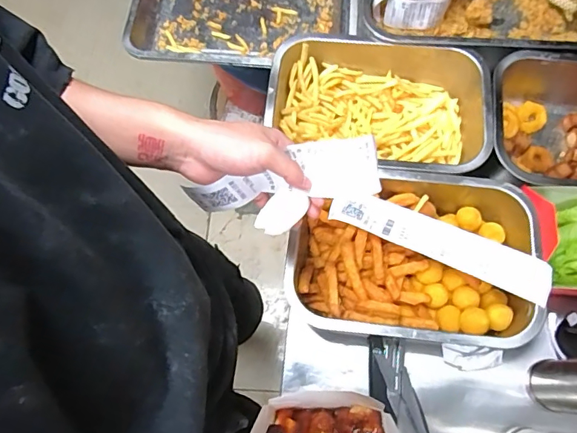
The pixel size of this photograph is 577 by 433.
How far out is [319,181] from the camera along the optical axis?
0.447 m

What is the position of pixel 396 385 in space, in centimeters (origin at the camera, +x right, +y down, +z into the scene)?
(13.8, 21.7, 59.5)

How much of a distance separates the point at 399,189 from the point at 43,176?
462 millimetres

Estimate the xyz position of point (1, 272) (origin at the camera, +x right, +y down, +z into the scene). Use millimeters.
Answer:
(-156, 30, 255)

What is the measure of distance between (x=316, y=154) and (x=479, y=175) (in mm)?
284

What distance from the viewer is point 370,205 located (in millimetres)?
621

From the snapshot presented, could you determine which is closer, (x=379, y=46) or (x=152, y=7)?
(x=379, y=46)

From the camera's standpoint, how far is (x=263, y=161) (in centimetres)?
41.0

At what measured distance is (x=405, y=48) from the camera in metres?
0.693

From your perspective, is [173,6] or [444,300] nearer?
[444,300]

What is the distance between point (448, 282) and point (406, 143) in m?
0.231

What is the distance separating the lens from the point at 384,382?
1.970ft

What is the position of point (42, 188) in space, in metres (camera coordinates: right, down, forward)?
(-0.152, -0.017, 0.289)

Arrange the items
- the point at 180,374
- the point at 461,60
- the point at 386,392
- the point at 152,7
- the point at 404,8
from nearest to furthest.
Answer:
the point at 180,374, the point at 386,392, the point at 461,60, the point at 404,8, the point at 152,7

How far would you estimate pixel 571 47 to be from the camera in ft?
2.154

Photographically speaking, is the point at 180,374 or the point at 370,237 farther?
the point at 370,237

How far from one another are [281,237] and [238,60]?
30.06 inches

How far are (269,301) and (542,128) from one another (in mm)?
948

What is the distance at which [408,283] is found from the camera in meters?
0.628

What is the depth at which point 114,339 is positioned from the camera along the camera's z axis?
32.5 centimetres

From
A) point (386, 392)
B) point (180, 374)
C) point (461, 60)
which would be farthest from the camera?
point (461, 60)

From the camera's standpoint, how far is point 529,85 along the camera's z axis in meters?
0.716

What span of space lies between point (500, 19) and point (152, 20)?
0.643 metres
